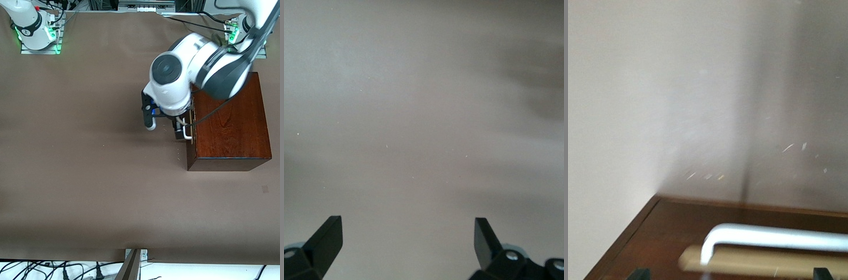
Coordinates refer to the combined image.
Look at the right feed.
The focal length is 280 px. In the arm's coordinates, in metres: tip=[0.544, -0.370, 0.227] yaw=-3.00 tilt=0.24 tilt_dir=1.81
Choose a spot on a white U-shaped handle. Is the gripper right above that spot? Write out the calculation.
White U-shaped handle: pixel (788, 242)
Spot straight below the gripper: (737, 165)
Error right in the image ~ 0.047 m
Error up in the image ~ -0.029 m
Image right, in the arm's axes = (cos(yaw), sin(yaw)) = (cos(-3.00), sin(-3.00)) = (-0.990, -0.141)
Image up, in the arm's axes = (-sin(yaw), cos(yaw)) = (0.141, -0.990)
Move = error right * image right + error up * image up = 0.047 * (-0.990, -0.141) + (-0.029) * (0.141, -0.990) = (-0.051, 0.022) m
Target = tip + move = (0.544, -0.370) + (-0.051, 0.022) = (0.493, -0.348) m
Length of the move = sqrt((-0.051)**2 + 0.022**2) = 0.056 m
Lined up (within 0.02 m)? 0.056 >= 0.02, so no
